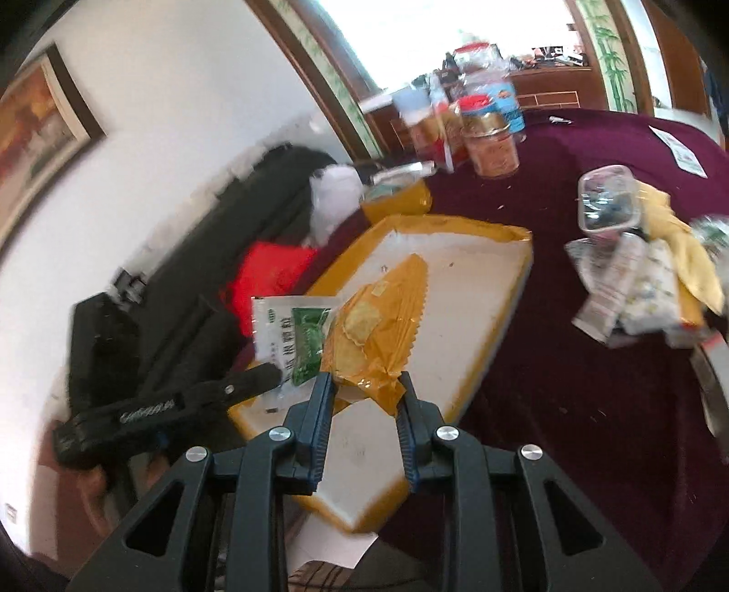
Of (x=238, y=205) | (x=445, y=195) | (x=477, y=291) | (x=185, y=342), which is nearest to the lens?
(x=477, y=291)

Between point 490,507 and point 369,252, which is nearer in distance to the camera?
point 490,507

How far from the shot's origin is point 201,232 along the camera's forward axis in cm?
103.6

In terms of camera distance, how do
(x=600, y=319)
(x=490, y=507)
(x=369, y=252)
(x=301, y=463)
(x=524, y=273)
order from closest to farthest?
(x=490, y=507)
(x=301, y=463)
(x=600, y=319)
(x=524, y=273)
(x=369, y=252)

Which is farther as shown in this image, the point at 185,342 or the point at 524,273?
the point at 185,342

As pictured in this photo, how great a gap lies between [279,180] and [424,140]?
3.260ft

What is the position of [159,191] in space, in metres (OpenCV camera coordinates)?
(-0.945, -0.532, 0.960)

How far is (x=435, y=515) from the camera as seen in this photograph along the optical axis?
14.4 centimetres

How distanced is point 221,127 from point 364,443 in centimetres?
153.4

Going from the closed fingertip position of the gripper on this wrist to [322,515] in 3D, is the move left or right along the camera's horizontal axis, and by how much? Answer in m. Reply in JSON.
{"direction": "left", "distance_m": 0.027}

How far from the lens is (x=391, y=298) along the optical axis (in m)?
0.109

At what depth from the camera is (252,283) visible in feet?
2.874

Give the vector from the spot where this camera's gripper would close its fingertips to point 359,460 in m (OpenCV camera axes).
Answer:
(-0.004, 0.083, 0.064)

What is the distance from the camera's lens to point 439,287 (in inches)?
11.05

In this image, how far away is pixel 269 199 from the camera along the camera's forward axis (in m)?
1.194

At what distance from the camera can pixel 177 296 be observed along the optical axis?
3.084 feet

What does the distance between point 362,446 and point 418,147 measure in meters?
0.515

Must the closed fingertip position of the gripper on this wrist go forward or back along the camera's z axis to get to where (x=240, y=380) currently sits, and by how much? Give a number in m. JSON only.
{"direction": "forward", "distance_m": 0.033}

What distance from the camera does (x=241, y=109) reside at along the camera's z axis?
111.5 centimetres

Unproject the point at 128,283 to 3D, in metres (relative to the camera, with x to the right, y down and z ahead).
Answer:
(-0.944, -0.092, 0.831)

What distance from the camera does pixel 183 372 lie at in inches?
34.56

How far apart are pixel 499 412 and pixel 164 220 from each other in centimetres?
139.6

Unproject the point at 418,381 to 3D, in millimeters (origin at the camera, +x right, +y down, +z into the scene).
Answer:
(46, 63, 224)

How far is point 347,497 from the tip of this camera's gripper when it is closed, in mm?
114

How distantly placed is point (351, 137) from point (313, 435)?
5.885 ft

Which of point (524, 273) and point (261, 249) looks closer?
point (524, 273)

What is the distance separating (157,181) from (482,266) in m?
1.379
